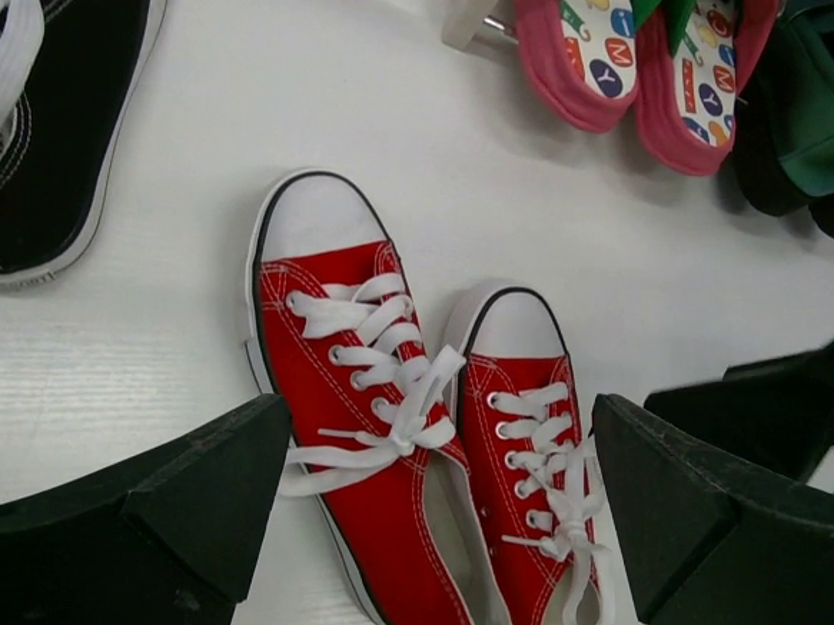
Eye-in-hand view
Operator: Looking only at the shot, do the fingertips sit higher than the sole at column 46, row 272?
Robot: no
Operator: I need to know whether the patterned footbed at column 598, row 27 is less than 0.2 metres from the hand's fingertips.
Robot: no
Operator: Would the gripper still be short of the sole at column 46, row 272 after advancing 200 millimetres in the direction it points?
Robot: no
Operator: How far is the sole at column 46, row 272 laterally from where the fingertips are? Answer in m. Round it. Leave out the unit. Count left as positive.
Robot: 0.17
